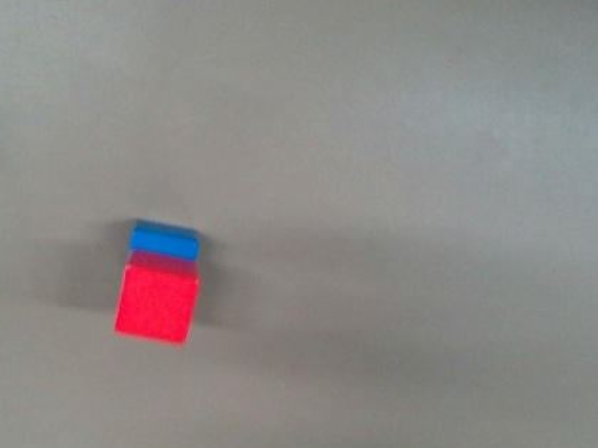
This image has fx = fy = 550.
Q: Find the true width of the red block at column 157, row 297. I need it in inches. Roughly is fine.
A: 2 inches
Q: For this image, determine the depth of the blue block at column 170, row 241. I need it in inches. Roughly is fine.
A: 16 inches
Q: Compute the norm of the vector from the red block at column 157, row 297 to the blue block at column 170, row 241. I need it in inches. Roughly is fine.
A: 2 inches
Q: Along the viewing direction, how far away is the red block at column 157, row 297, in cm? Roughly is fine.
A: 37 centimetres
